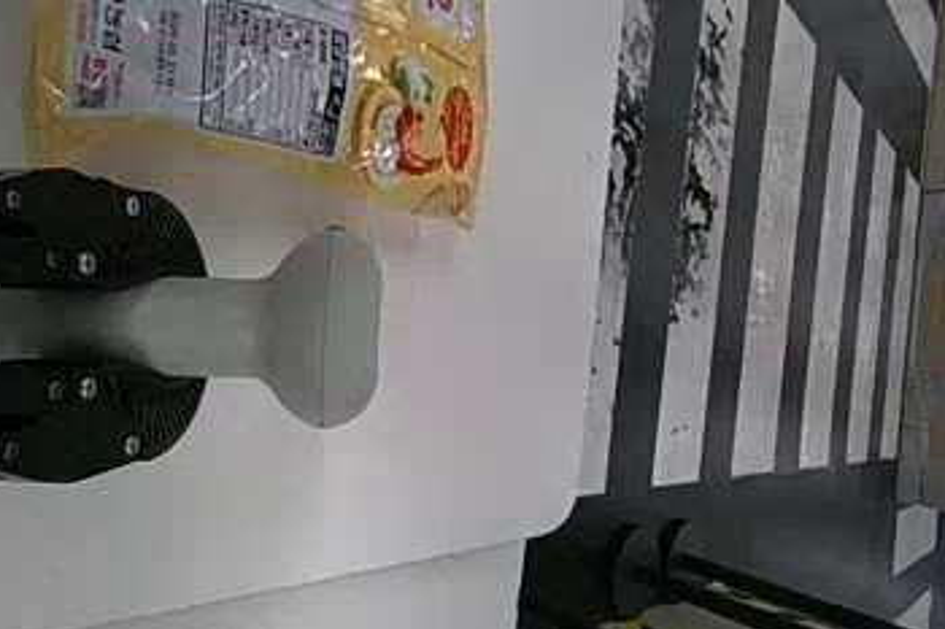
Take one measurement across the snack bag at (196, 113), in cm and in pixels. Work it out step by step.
Actual span ~ 23.1 cm
Opposite edges: (28, 113), (484, 113)
Apparent span = 484 - 28 = 456 px
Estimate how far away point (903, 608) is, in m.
5.183
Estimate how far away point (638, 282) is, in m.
2.021
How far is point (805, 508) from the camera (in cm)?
332.1
